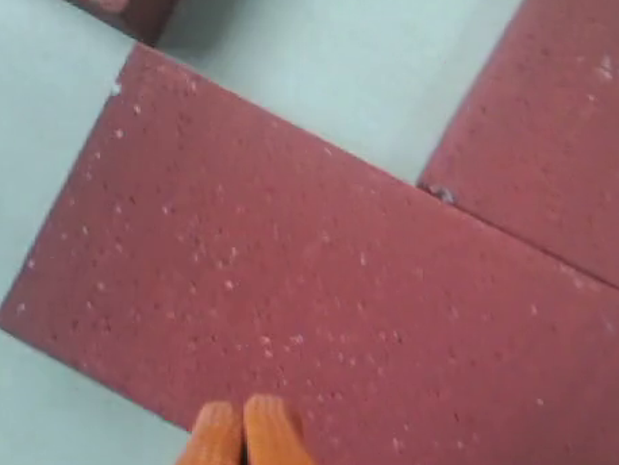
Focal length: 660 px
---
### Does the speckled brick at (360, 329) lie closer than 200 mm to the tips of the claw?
yes

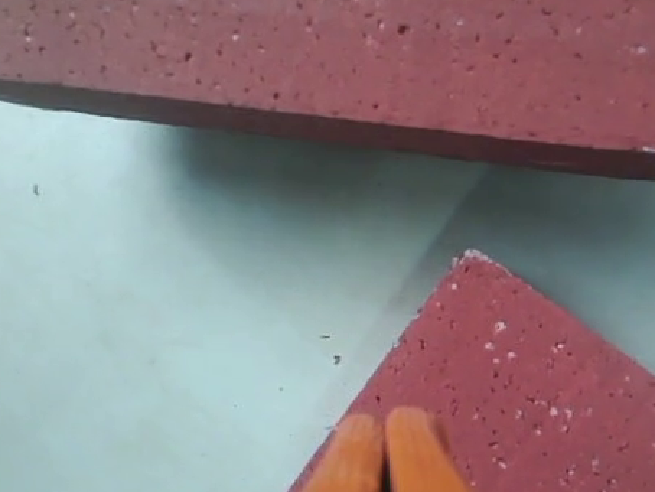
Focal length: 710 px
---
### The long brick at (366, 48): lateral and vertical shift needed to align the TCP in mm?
5 mm to the left and 63 mm up, then it's aligned.

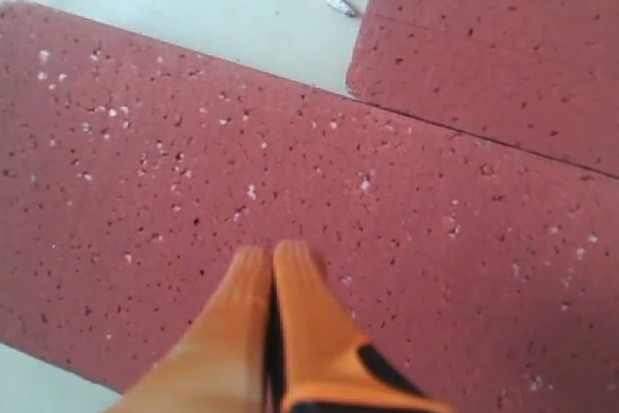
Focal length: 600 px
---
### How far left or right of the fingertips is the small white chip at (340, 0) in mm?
Estimate: 26 mm to the right.

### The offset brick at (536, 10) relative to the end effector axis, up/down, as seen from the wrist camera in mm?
It's 43 mm up.

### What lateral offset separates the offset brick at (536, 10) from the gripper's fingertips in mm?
76 mm to the right, approximately.

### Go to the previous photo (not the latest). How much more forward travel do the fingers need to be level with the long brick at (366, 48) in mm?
94 mm.

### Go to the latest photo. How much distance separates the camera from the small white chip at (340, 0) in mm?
I'd say 234 mm.

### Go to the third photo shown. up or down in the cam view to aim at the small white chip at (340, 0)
In the picture, up.

